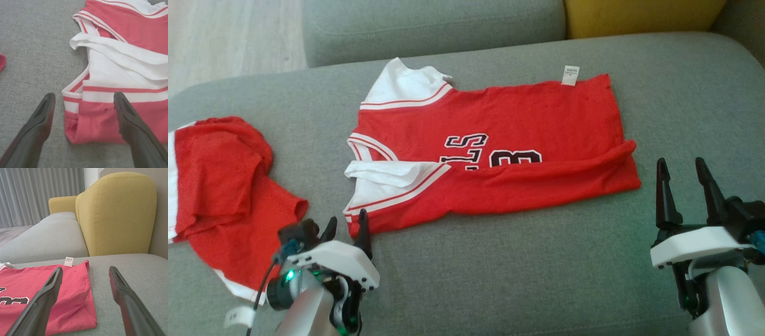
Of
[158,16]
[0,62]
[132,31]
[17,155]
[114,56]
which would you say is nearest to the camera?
[17,155]

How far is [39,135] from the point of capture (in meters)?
0.074

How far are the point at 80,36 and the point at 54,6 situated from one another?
3.51 inches

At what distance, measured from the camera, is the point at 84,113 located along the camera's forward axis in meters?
0.111

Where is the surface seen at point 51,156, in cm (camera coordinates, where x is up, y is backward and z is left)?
(-5.2, -10.5, 2.3)

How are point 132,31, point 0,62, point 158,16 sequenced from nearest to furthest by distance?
point 0,62 → point 132,31 → point 158,16

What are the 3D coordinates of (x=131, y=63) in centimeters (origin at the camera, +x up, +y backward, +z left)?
(2.1, -15.5, -5.0)

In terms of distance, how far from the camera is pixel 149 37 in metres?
0.217

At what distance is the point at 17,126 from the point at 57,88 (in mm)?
45

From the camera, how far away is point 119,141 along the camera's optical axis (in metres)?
0.117

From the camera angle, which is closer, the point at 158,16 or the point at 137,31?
the point at 137,31

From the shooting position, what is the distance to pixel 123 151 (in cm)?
12.0

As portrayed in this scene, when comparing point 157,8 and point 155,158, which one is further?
point 157,8

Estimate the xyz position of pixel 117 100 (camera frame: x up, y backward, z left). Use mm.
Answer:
(-11, -96, -22)

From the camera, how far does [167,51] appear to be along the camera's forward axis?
0.207 metres

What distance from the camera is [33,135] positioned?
0.231 feet

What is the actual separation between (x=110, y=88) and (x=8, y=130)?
8.5 cm

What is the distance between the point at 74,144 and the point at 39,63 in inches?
3.22

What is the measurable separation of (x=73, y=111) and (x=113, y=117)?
0.031 meters

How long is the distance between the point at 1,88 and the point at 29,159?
7.9cm

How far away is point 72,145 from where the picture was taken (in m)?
0.113

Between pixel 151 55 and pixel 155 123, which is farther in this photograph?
pixel 151 55

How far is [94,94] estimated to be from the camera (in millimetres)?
119
